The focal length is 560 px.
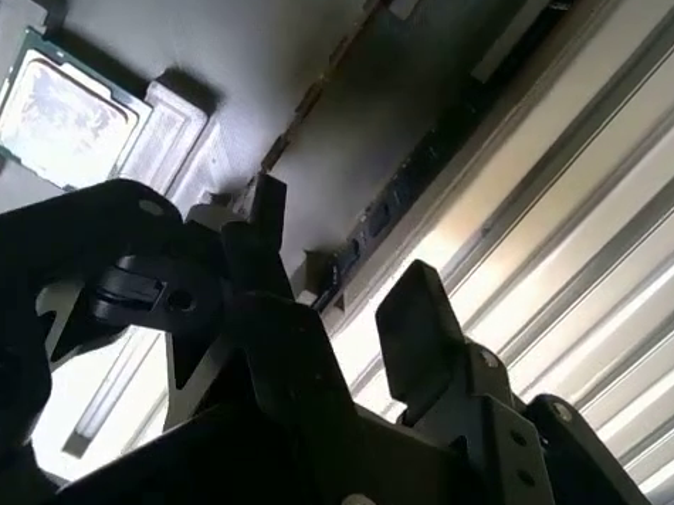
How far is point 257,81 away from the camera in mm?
160

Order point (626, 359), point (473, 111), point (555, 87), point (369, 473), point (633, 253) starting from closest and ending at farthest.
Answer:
point (369, 473) → point (473, 111) → point (555, 87) → point (633, 253) → point (626, 359)

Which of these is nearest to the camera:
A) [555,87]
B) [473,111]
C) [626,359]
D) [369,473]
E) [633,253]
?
[369,473]

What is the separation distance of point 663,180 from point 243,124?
137mm

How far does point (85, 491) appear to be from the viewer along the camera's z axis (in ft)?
0.200

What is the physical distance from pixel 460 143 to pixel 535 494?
0.095m

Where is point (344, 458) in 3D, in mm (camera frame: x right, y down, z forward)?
(1, 26, 69)

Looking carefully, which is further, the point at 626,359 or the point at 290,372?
the point at 626,359

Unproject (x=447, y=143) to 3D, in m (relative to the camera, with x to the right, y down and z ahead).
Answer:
(0.030, -0.030, 0.155)

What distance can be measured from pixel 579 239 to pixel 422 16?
9.4cm

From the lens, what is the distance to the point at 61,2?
0.150 metres

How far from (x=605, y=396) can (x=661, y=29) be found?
0.452 feet

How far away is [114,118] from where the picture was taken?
0.505 feet

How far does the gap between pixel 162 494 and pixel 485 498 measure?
43 mm

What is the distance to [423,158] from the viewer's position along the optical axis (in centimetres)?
16.3

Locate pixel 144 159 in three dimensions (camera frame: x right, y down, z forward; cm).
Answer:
(-5.6, -2.7, 16.1)

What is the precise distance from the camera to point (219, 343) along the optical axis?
0.303 ft

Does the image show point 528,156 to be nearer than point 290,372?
No

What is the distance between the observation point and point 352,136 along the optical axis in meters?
0.168

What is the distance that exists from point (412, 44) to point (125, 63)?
8.1cm

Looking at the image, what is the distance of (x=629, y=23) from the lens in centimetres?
16.4

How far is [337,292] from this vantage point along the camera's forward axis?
0.568 ft

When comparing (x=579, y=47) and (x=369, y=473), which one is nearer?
(x=369, y=473)
